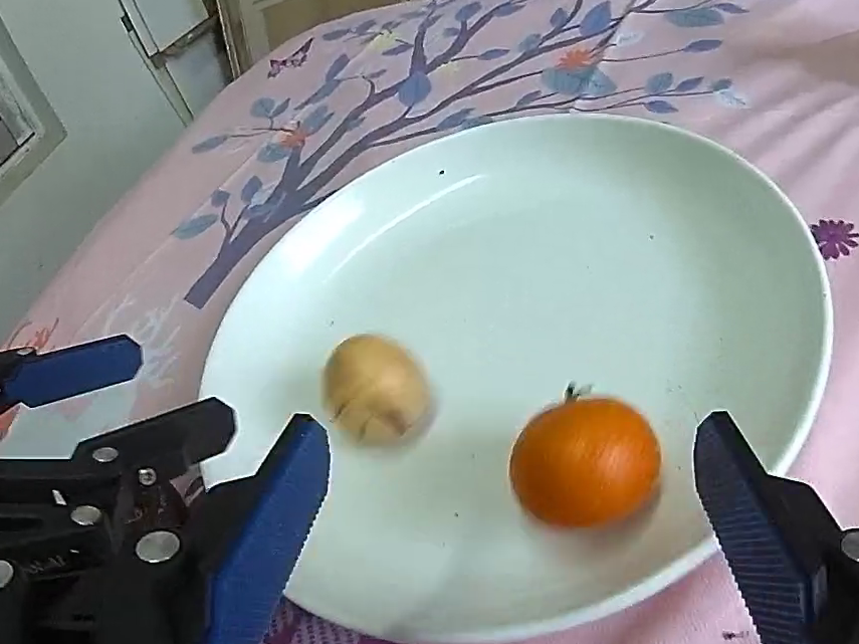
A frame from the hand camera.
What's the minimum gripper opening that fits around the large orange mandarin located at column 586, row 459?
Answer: around 1.8in
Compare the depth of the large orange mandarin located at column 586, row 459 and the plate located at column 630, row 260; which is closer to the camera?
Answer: the large orange mandarin
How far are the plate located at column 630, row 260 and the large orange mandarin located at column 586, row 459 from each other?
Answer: around 4.6in
